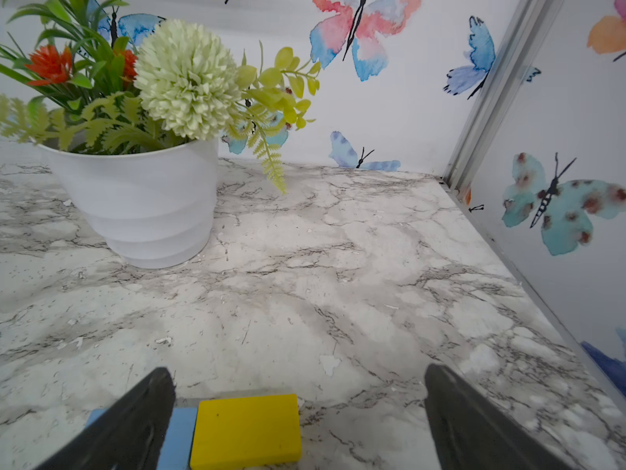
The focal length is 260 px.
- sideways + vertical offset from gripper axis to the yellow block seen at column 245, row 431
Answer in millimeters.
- left by 28 millimeters / down by 73 millimeters
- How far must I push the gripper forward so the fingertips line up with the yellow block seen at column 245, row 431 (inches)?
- 0.9 inches
